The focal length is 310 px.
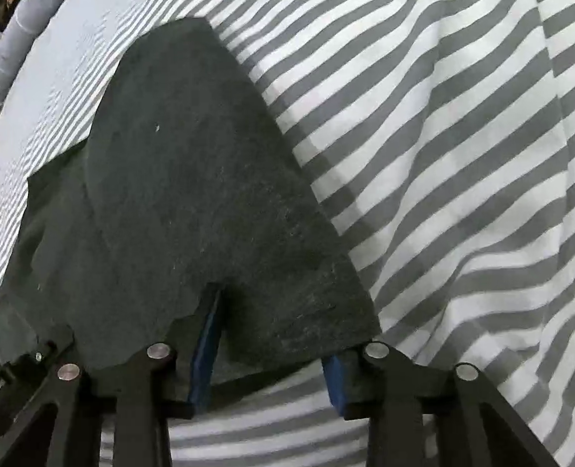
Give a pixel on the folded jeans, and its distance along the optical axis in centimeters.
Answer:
(181, 173), 12.3 centimeters

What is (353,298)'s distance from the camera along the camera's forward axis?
0.292ft

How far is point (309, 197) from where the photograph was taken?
0.337 ft

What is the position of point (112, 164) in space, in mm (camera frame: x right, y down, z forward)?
(-101, -39, 153)

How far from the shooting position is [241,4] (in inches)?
6.03

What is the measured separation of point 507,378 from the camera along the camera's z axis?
71mm

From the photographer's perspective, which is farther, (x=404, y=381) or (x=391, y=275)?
(x=391, y=275)

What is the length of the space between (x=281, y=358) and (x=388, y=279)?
4.7cm

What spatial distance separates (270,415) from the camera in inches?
4.74

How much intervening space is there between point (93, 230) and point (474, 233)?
0.693 feet

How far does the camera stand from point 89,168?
168 millimetres

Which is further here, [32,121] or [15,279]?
[32,121]

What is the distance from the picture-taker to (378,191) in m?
0.112

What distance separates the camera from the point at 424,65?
0.105 meters

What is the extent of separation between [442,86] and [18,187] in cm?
49.2

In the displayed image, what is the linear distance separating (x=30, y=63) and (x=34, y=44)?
8.40 inches

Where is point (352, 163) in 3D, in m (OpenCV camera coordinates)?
(0.026, -0.028, 0.118)

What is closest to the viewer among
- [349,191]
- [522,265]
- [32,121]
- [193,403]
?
[193,403]
